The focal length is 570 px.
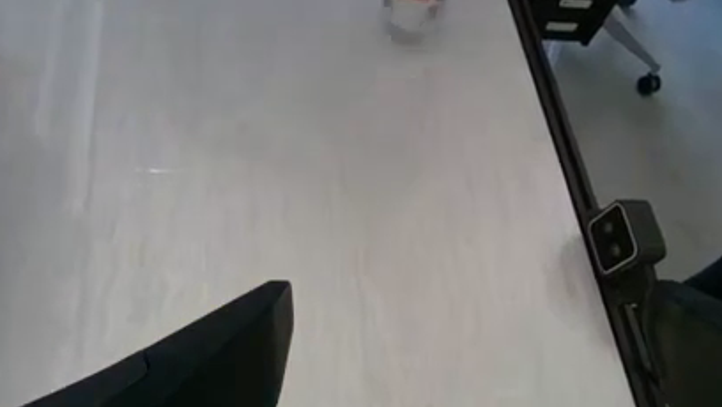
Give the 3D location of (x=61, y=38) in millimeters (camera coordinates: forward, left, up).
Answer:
(458, 228, 127)

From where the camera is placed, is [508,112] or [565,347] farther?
[508,112]

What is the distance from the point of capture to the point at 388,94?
0.479 meters

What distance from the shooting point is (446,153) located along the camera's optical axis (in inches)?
18.01

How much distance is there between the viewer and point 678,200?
1.561 metres

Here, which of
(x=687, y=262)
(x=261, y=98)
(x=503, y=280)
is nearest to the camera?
(x=503, y=280)

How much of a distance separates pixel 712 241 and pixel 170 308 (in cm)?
158.3

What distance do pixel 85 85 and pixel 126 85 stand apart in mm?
28

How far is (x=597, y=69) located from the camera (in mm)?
1770

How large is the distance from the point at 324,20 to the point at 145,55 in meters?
0.151

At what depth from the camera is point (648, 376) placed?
1.274 feet

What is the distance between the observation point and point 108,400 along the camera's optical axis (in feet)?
0.211

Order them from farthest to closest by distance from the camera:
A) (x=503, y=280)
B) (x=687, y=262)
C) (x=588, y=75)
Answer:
(x=588, y=75) > (x=687, y=262) > (x=503, y=280)

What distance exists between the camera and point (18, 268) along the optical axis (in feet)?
1.211

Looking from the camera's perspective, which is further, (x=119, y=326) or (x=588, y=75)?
(x=588, y=75)

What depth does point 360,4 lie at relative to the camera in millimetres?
526

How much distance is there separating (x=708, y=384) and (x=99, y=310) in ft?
1.165

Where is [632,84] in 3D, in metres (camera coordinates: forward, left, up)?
(1.764, -0.873, 0.383)

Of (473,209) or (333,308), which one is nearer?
(333,308)

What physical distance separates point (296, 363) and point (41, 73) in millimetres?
286

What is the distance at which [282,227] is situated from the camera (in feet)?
1.333

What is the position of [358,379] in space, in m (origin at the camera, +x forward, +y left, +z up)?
(0.363, 0.001, -0.111)

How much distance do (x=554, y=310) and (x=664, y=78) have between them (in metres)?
1.712
